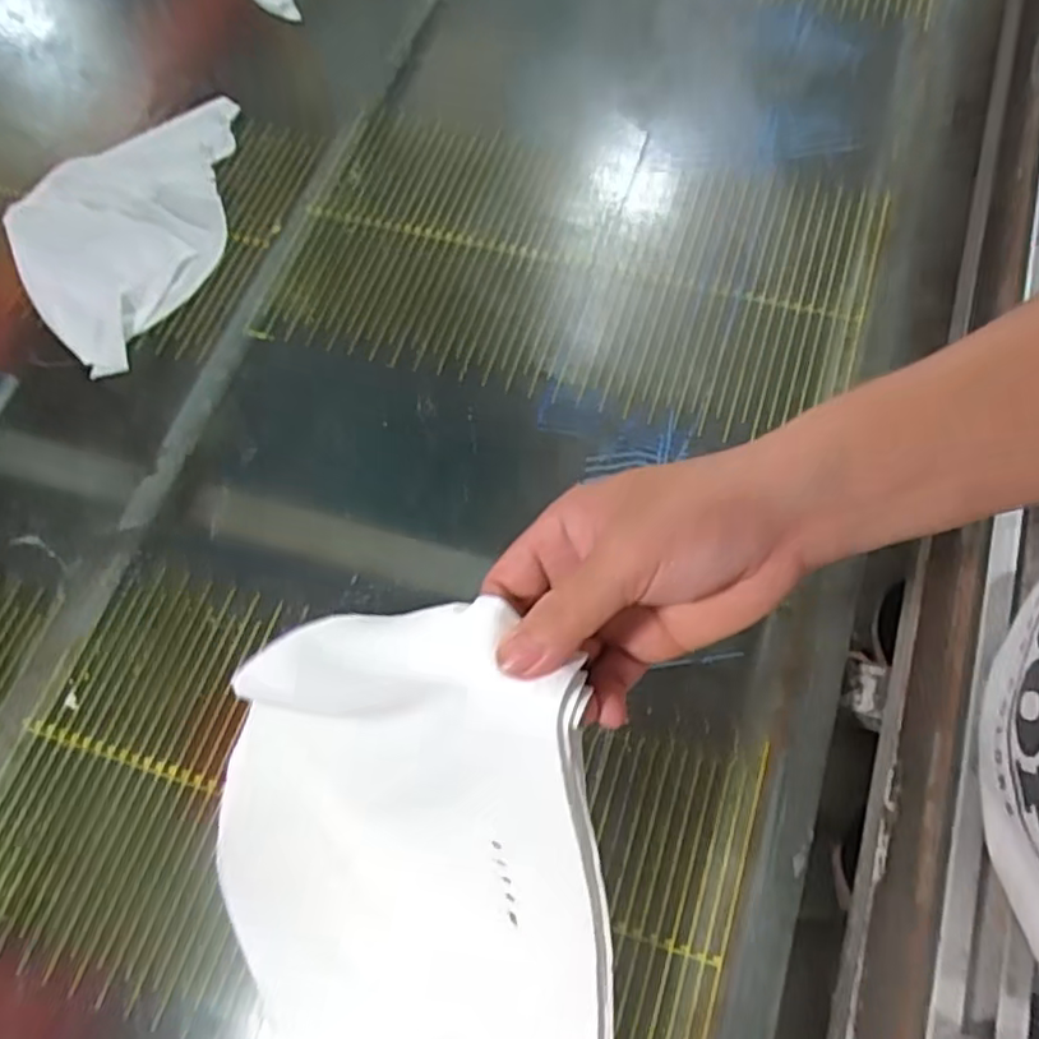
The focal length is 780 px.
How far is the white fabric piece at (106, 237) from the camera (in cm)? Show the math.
Endpoints: (23, 290), (239, 107)
Actual size ≈ 26.2 cm
Size in pixels = sqrt((239 - 23)^2 + (290 - 107)^2) = 283 px
Depth = focal length * actual size / size in pixels = 780 * 26.2 / 283 = 72.2 cm
